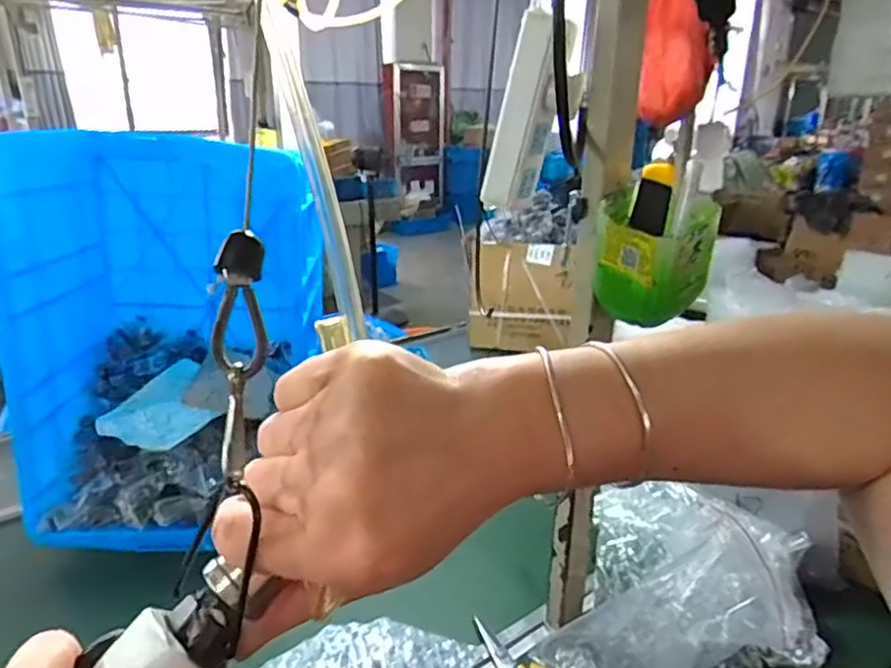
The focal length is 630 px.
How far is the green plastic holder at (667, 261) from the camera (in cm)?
56.5
